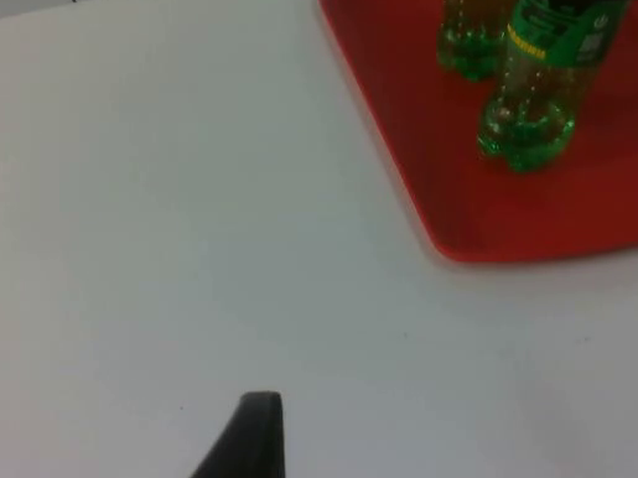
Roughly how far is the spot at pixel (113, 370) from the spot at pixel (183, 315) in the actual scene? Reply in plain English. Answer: About 0.055 m apart.
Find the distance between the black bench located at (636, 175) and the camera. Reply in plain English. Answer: I don't see a black bench.
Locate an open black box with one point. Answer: I'd need a view that shows the open black box, and this one doesn't.
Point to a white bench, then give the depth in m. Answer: (149, 198), 0.553 m
